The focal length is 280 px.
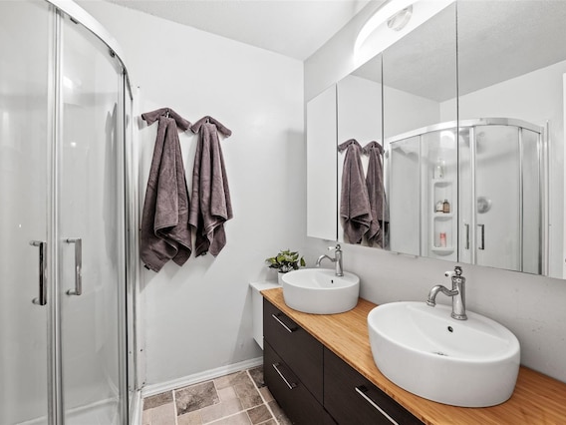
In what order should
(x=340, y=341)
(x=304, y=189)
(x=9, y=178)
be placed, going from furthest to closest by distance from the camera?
1. (x=304, y=189)
2. (x=340, y=341)
3. (x=9, y=178)

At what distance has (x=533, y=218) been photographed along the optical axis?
868 mm

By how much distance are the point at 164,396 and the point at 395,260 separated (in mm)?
1635

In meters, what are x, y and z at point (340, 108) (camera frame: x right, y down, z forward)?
(0.36, -0.65, 1.73)

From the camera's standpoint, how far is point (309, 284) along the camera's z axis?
1799 millimetres

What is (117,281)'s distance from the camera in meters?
1.36

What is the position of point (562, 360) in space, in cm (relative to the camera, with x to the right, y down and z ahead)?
(88, 46, 85)

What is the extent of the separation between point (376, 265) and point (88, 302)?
135cm

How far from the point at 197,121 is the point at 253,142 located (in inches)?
16.0

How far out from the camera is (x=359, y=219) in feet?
5.21

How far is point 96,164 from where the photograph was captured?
1140 mm

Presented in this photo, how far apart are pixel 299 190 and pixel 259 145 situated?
1.54 feet

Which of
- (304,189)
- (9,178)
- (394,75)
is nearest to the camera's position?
(9,178)

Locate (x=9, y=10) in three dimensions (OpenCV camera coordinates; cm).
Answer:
(-72, -53, 76)

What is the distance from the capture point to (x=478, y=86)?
3.30ft

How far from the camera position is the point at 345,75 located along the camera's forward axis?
1.79 meters

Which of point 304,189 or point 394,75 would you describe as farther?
point 304,189

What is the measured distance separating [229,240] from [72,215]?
3.56ft

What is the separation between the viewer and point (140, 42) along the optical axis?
1.75m

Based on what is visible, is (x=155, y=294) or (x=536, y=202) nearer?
(x=536, y=202)

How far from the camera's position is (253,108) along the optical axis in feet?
6.77

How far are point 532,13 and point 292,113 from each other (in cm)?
154

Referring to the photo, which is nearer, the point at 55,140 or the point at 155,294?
the point at 55,140
